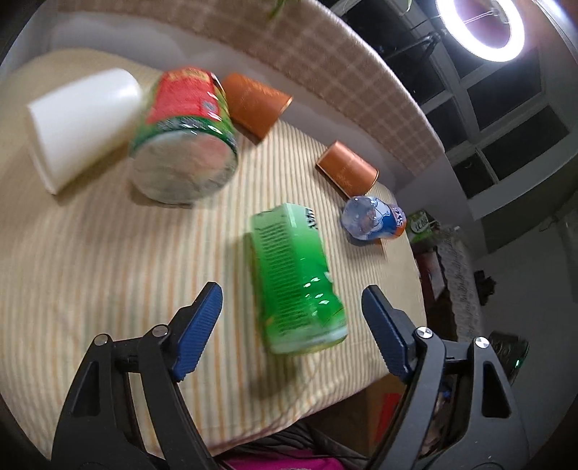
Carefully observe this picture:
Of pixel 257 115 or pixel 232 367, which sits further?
pixel 257 115

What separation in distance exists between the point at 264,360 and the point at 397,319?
13.5 cm

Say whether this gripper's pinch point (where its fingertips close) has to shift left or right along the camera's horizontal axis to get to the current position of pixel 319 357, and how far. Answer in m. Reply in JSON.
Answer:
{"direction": "right", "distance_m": 0.031}

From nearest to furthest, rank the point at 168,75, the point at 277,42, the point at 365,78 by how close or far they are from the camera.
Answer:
the point at 168,75 → the point at 277,42 → the point at 365,78

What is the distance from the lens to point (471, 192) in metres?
1.469

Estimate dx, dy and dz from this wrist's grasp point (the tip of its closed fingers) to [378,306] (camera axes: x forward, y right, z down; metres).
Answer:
(-0.039, 0.041, 0.000)

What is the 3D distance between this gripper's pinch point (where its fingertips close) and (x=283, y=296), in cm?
3.0

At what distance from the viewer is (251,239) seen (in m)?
0.215

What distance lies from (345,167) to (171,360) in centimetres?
32.3

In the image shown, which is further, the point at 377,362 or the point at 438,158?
the point at 438,158

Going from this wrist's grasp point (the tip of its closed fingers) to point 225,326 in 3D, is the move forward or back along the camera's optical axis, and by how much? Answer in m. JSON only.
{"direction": "forward", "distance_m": 0.031}

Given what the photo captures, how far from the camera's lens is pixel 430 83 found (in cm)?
98.8

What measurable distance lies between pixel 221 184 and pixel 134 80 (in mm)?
122

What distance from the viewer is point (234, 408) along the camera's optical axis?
13.1cm

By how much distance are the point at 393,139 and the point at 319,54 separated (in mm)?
274

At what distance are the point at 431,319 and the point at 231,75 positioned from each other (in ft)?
4.535

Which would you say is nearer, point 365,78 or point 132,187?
point 132,187

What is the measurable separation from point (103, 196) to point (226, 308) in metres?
0.140

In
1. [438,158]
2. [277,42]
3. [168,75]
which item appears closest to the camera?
[168,75]

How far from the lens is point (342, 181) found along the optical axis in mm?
335

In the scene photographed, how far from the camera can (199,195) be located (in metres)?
0.174

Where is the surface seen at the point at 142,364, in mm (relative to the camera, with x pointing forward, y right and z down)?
(50, -47, 43)

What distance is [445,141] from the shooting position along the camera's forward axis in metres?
1.435

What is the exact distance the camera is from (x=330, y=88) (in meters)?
0.329

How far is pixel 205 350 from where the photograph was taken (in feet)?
0.468

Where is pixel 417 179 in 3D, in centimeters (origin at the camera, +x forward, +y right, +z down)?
(60.8, 40.4, -15.6)

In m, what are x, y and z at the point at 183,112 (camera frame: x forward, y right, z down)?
(0.114, -0.066, -0.072)
